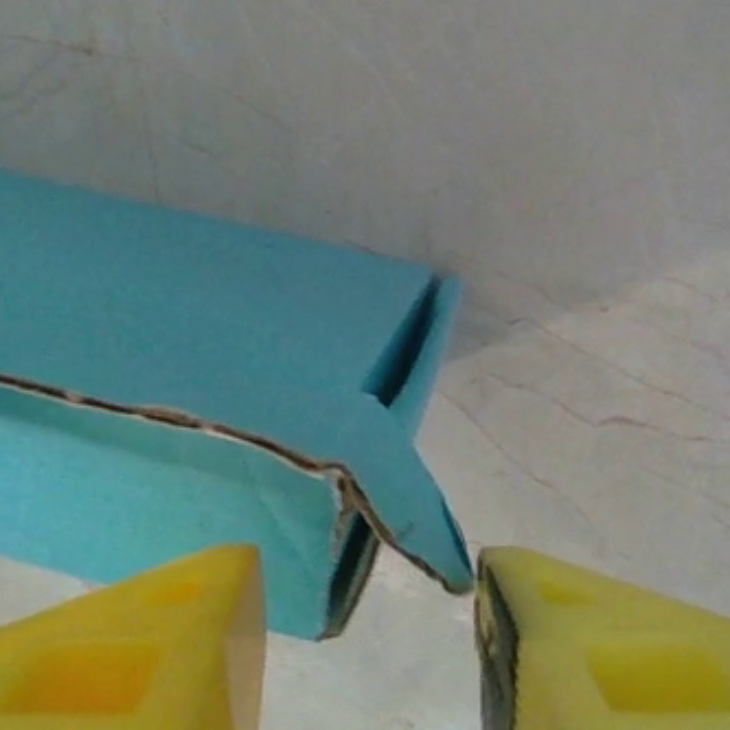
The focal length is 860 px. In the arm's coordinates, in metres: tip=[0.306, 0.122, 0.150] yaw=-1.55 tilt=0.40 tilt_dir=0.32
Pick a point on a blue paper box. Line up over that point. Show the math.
Blue paper box: at (231, 395)
Spot straight below the gripper: (386, 531)
Error right in the picture ~ -0.023 m
Error up in the picture ~ 0.014 m
Picture right, in the arm's axes = (cos(yaw), sin(yaw)) = (cos(-1.55), sin(-1.55)) = (0.021, -1.000)
Picture up, in the arm's axes = (-sin(yaw), cos(yaw)) = (1.000, 0.021)
Move = error right * picture right + error up * picture up = -0.023 * (0.021, -1.000) + 0.014 * (1.000, 0.021) = (0.014, 0.023) m
Goal = tip + move = (0.306, 0.122) + (0.014, 0.023) = (0.320, 0.145) m
Length of the move = sqrt(0.014**2 + 0.023**2) = 0.027 m
Lined up before the move (within 0.02 m)? 0.027 >= 0.02, so no
